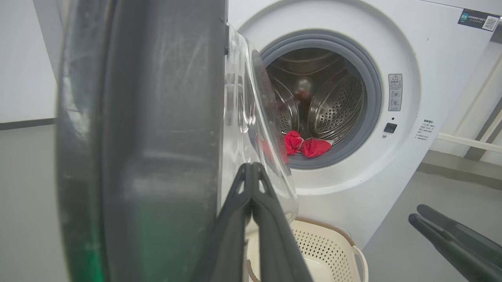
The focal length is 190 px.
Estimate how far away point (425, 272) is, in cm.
57.4
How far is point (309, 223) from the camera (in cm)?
56.5
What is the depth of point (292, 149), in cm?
54.8
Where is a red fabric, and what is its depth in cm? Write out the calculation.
Location: (314, 146)
Endpoints: (301, 148), (330, 148)
Size in the image = 330 − 301 = 29 px
Physical size ≈ 7.9 cm
Distance from the camera = focal length × physical size ÷ size in the image = 190 × 7.9 ÷ 29 = 51.8 cm
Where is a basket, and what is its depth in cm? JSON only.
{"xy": [326, 246], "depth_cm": 57.2}
